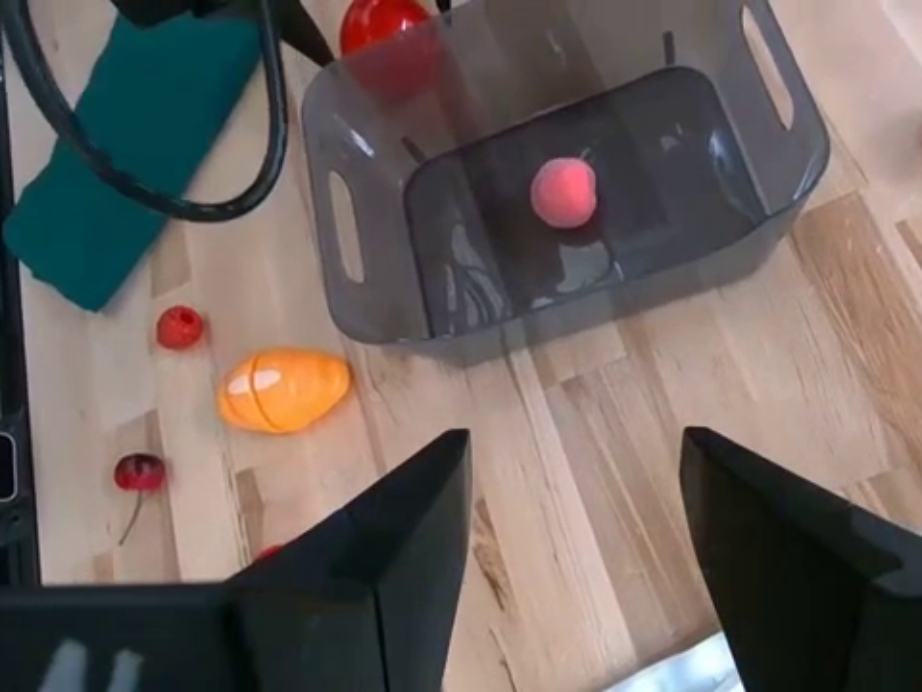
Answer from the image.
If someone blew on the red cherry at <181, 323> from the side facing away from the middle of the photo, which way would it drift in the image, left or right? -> right
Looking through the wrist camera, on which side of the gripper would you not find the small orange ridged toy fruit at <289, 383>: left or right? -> right
